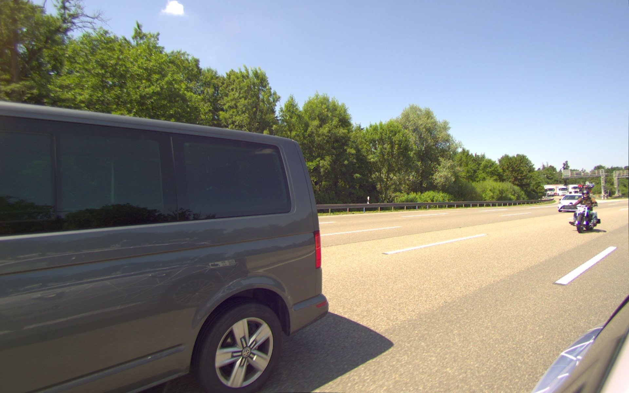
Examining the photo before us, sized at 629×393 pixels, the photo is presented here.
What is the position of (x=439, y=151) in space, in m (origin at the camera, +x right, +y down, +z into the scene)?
(19.67, -6.13, 49.56)

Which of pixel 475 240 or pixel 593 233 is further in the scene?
pixel 593 233

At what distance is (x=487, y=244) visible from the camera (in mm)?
9421

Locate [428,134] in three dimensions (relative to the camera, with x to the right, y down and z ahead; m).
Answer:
(17.75, -8.47, 48.85)

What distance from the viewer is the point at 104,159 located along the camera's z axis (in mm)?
1867

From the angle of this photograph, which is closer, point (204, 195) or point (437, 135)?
point (204, 195)

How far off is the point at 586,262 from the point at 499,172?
240 ft

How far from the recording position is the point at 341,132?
32.2 meters

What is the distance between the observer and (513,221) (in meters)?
17.1

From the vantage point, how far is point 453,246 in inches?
358

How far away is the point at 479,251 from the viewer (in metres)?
8.23

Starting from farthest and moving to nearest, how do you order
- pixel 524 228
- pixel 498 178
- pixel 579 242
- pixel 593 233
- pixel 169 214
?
pixel 498 178, pixel 524 228, pixel 593 233, pixel 579 242, pixel 169 214

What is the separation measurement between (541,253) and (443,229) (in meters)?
5.18

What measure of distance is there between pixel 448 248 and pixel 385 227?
18.6 ft

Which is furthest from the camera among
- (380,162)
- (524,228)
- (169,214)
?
(380,162)

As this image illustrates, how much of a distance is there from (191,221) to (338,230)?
37.5 ft

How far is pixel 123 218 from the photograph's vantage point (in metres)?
1.96

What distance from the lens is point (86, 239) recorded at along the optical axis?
1.71m

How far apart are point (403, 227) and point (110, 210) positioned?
1328 centimetres

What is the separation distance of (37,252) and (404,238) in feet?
32.9

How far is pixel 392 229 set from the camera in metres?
13.2

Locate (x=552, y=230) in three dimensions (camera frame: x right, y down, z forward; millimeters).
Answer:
(9504, 1434, 12788)

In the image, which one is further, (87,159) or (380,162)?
(380,162)
